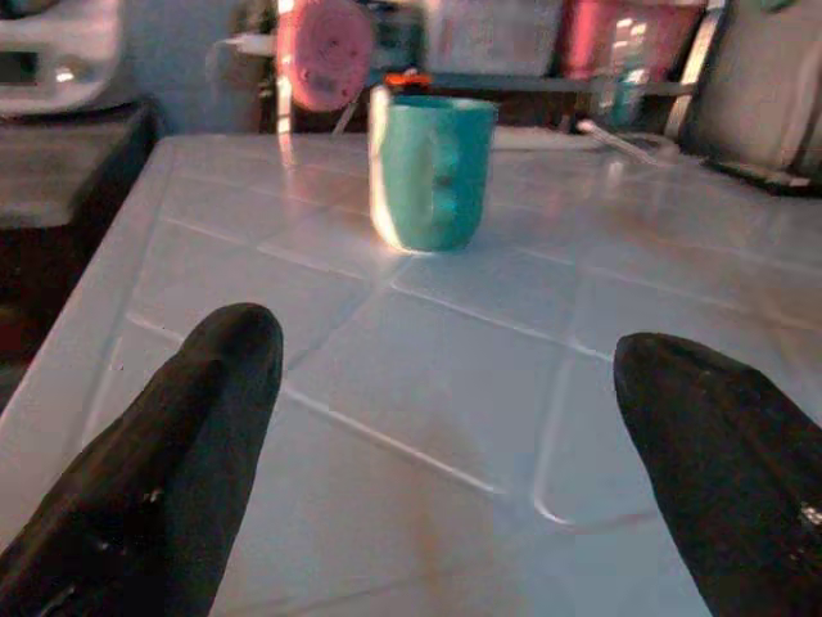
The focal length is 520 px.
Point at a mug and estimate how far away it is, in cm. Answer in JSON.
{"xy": [429, 144], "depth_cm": 29.8}
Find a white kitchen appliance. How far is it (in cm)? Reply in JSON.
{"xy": [61, 48], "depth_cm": 69.0}
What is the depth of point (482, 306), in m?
0.288
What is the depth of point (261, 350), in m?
0.089
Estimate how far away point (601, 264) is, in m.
0.349
